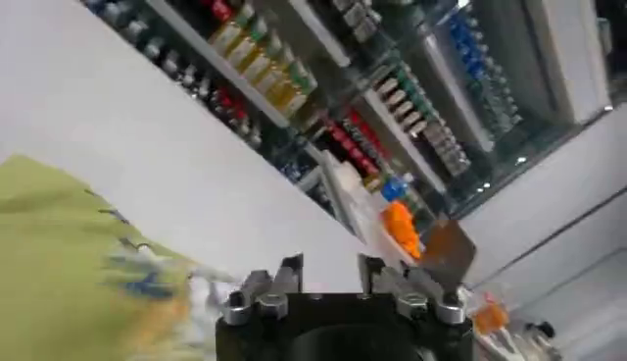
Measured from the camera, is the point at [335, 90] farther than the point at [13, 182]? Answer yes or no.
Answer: Yes
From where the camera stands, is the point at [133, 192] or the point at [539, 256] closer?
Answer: The point at [133, 192]
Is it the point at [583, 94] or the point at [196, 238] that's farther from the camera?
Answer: The point at [583, 94]
